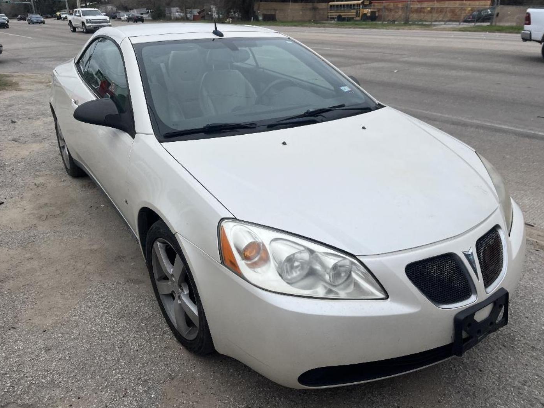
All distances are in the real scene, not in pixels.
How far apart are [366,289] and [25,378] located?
1.78 m

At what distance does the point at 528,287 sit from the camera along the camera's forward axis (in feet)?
10.0

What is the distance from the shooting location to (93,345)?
2630 millimetres

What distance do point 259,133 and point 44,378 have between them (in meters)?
1.71

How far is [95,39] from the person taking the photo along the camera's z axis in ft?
14.0

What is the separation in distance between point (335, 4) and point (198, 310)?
56.3 metres

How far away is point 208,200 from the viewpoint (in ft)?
6.97

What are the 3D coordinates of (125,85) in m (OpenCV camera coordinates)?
(-0.95, -0.77, 3.09)

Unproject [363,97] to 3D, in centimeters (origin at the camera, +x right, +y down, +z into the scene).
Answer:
(66, -77, 346)

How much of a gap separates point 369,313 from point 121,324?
5.31 feet

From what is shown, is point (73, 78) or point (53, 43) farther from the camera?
point (53, 43)

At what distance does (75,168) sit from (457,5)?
45.2 metres

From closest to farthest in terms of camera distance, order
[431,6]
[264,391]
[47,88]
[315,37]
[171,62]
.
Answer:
[264,391] → [171,62] → [47,88] → [315,37] → [431,6]

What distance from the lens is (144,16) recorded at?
246 ft

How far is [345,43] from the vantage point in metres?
20.2

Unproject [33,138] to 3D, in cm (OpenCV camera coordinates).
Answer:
(-335, -92, 669)

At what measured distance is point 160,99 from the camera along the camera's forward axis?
114 inches

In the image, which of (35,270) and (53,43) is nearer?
(35,270)

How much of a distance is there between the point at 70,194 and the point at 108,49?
162 cm

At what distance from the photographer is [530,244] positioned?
3.56 meters

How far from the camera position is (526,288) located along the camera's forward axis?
3.04 meters

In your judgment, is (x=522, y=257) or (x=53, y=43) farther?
(x=53, y=43)

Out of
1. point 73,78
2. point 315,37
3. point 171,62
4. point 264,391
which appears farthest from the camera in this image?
point 315,37
